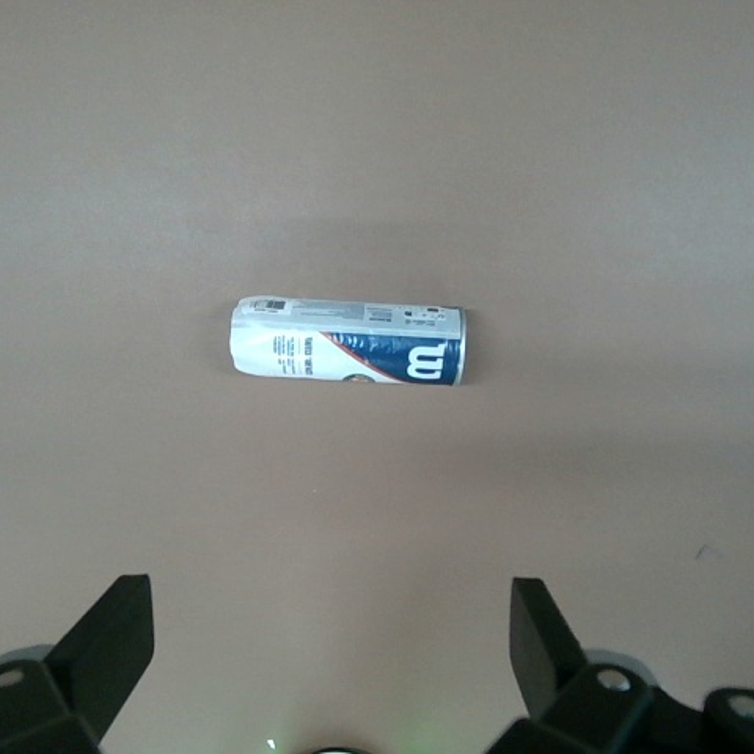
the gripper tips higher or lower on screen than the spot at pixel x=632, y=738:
Higher.
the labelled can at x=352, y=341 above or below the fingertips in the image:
Above.
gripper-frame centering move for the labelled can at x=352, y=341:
5 millimeters to the left, 66 millimeters up.
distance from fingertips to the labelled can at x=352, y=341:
394 millimeters.
